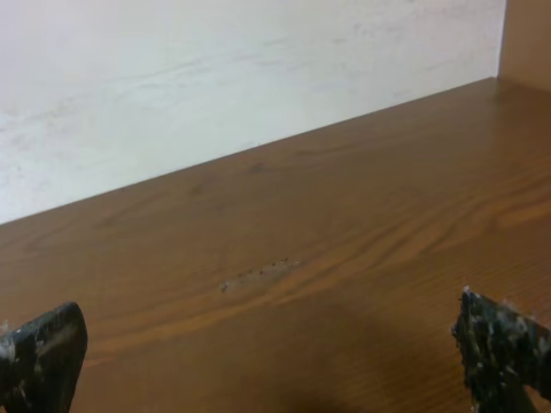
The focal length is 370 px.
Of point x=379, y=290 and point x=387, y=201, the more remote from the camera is point x=387, y=201.
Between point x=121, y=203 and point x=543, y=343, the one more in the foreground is point x=543, y=343.
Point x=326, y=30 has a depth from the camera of 53.8 cm.
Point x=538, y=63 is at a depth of 55.7 cm.
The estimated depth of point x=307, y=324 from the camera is 29.8 cm.
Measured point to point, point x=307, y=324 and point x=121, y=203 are 35.7 cm apart.
